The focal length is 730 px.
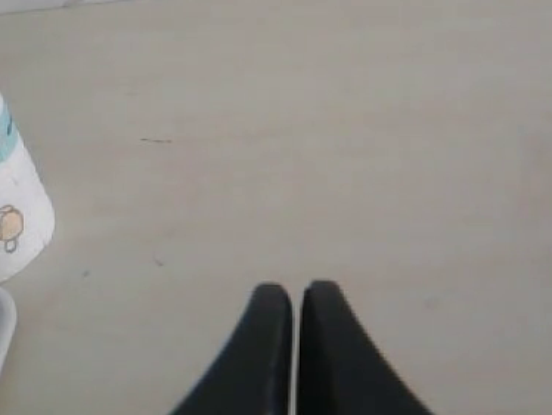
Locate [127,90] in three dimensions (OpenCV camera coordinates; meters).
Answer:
(-0.113, -0.089, 0.552)

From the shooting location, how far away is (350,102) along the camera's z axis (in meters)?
0.49

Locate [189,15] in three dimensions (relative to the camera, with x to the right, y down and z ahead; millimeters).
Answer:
(-77, -171, 640)

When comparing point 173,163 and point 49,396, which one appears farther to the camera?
point 173,163

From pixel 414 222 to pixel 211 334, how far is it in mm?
124

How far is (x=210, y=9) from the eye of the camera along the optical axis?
0.65 m

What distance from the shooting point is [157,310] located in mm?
376

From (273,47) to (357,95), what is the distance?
0.341 ft

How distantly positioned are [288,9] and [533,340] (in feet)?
1.27

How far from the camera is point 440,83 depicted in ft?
1.64

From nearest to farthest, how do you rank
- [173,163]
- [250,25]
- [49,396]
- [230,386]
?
1. [230,386]
2. [49,396]
3. [173,163]
4. [250,25]

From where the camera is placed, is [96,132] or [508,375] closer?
[508,375]

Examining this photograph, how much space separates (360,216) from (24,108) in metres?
0.29

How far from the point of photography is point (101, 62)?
0.59 meters

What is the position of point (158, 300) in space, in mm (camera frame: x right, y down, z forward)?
(-60, 47, 381)

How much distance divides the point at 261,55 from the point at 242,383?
497 millimetres

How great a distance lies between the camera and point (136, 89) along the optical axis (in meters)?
0.55

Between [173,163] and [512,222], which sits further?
[173,163]

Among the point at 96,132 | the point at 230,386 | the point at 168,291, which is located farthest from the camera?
the point at 96,132

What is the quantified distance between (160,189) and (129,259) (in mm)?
59

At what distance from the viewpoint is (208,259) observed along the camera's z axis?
1.310ft

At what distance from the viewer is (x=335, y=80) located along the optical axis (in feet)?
1.71

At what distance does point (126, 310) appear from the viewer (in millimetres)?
380
